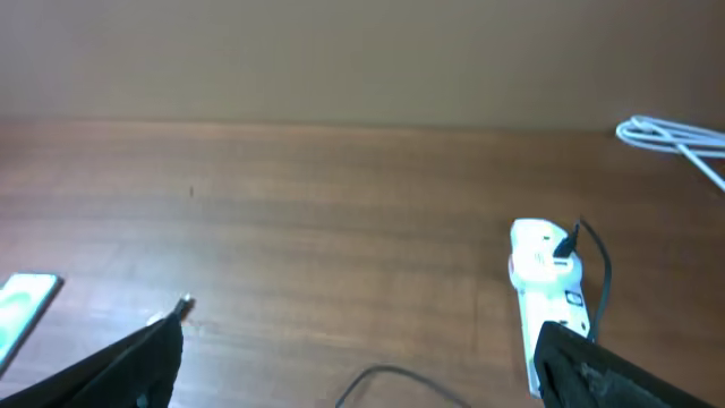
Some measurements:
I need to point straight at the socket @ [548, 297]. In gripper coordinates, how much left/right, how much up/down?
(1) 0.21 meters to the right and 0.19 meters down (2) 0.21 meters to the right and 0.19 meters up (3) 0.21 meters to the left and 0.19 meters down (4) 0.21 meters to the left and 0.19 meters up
(1) 0.21 meters to the right and 0.19 meters down
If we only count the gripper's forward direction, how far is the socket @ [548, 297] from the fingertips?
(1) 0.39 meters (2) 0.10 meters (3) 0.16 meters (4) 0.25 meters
(4) 0.25 meters
